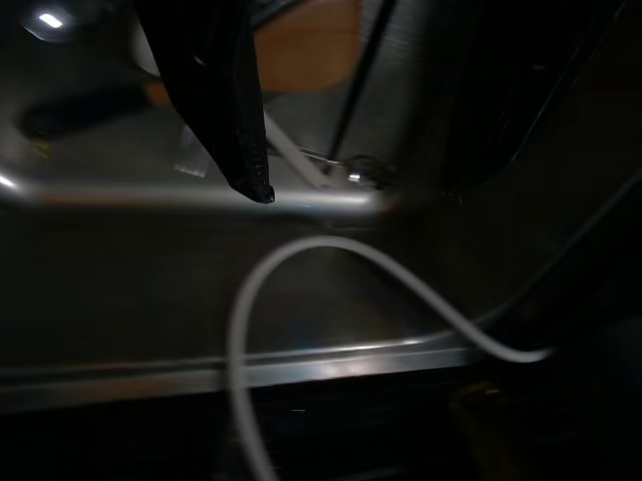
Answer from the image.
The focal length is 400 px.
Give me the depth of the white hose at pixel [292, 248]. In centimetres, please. 39.8cm.
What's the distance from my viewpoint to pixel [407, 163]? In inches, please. 18.1in.
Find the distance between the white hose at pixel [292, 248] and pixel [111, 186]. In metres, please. 0.189m.
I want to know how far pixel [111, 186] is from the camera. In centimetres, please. 39.2cm.
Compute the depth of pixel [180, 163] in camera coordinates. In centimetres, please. 39.5cm.
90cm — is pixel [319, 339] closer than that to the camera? Yep.
